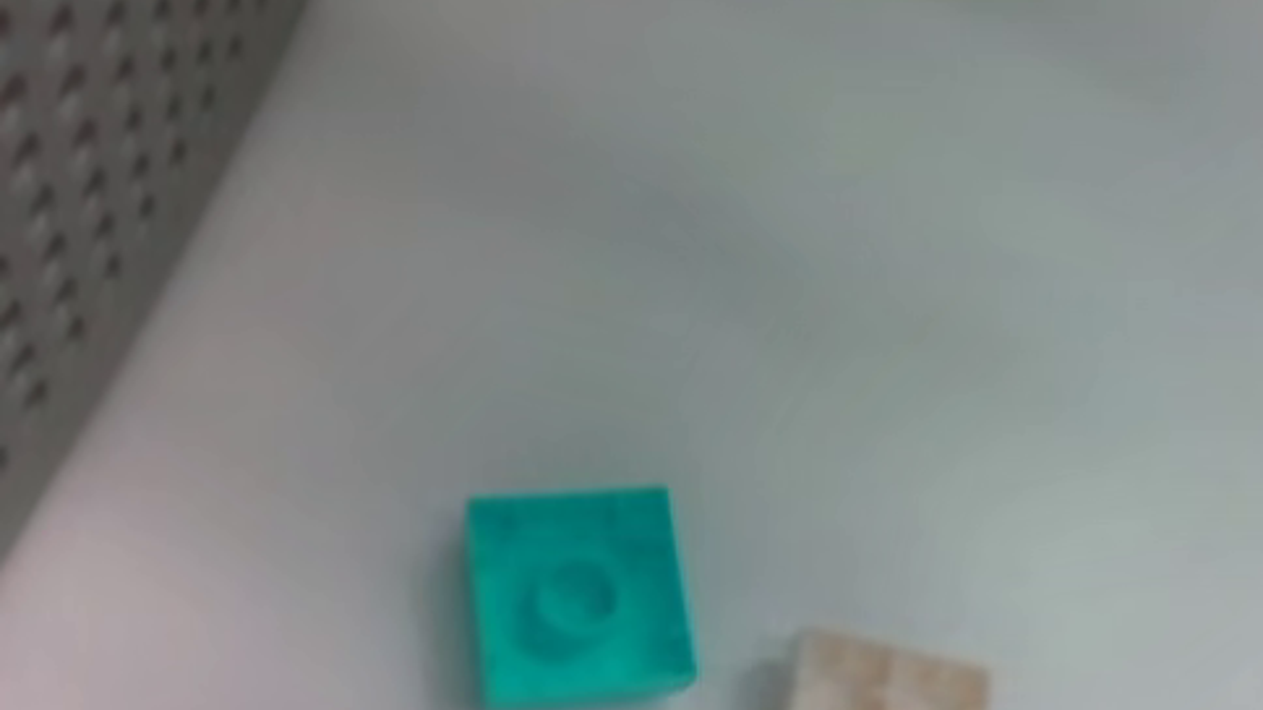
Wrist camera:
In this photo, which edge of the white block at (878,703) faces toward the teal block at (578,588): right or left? Left
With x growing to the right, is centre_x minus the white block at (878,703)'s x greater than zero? No
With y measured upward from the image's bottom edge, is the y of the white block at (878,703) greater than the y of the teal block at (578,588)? No
